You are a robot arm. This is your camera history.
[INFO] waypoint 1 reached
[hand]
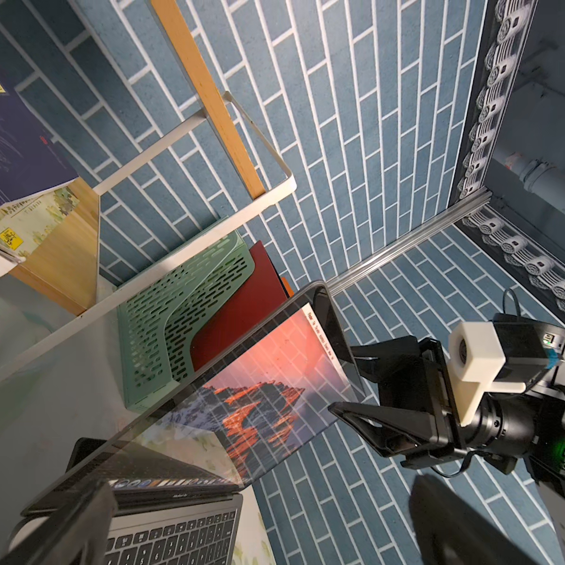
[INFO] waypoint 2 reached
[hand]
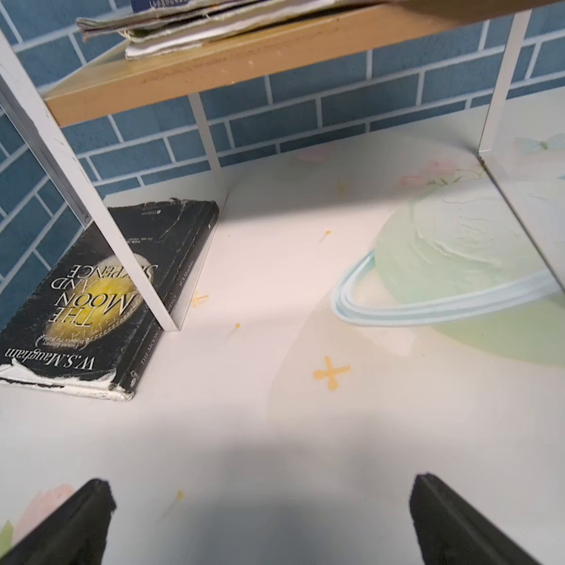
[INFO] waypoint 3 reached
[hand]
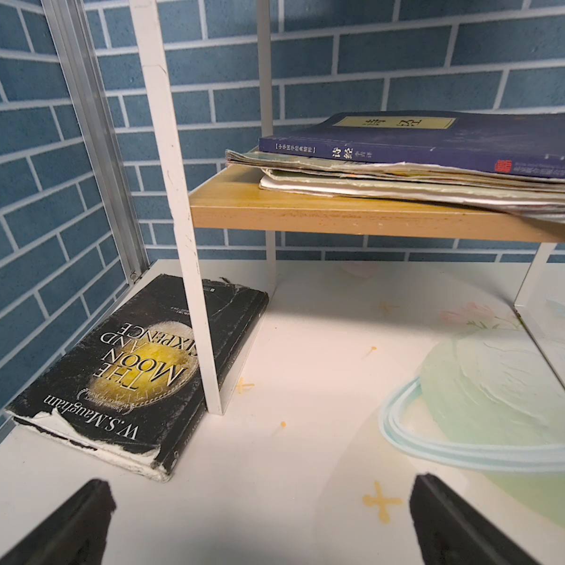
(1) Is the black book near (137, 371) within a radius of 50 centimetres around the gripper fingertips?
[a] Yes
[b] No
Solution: a
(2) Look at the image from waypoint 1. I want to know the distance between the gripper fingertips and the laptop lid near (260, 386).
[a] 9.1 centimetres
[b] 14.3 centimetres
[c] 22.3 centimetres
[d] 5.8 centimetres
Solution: b
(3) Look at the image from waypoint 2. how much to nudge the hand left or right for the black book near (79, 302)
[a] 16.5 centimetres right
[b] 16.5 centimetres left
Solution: b
